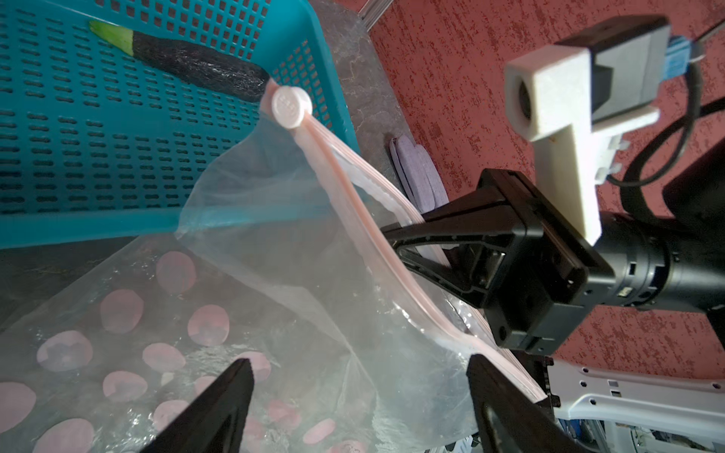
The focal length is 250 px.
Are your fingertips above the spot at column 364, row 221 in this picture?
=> no
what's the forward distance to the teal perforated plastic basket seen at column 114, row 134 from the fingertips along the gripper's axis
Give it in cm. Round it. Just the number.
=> 17
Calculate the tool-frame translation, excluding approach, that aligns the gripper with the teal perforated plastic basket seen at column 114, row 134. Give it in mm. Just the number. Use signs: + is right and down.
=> -217, -53
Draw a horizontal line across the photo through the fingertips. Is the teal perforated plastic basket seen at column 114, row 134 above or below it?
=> above
